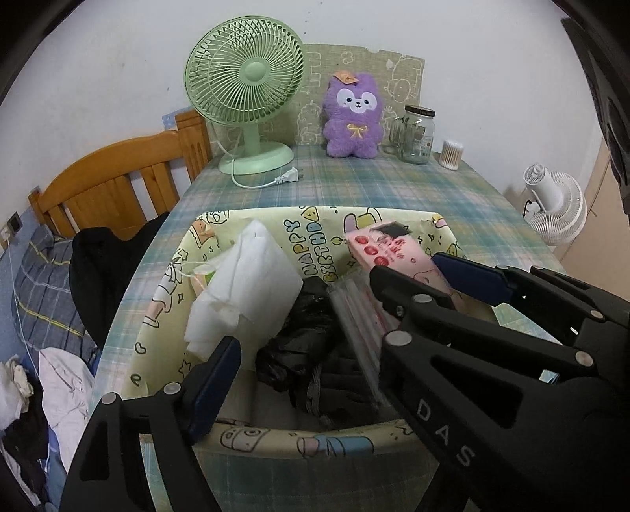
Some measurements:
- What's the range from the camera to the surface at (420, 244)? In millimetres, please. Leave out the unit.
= 191
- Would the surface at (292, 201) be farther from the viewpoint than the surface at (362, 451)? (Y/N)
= Y
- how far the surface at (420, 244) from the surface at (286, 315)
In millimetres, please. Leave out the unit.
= 124
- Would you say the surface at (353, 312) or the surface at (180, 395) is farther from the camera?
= surface at (353, 312)
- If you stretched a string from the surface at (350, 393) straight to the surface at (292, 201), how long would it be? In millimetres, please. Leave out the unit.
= 303
